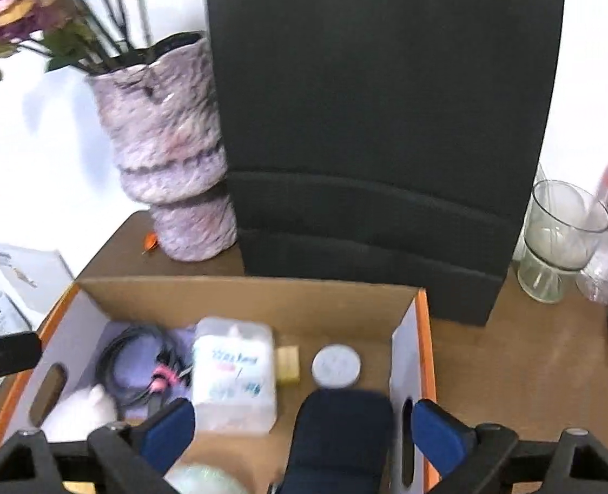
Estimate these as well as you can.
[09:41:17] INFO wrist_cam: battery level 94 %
Taking the surface at (120,452) as the closer one, how much farther is the yellow block at pixel (289,366)? Answer in centimeters. Answer: 26
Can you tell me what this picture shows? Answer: A robot gripper's view of an open box holding a coiled cable, a clear plastic container and other small items, with a rough pinkish vase of flowers, a tall black panel and a drinking glass behind it.
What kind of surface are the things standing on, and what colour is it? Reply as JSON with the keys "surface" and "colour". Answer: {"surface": "tabletop", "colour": "brown"}
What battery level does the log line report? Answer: The log line reports a battery level of 94 %.
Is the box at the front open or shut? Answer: Open at the top
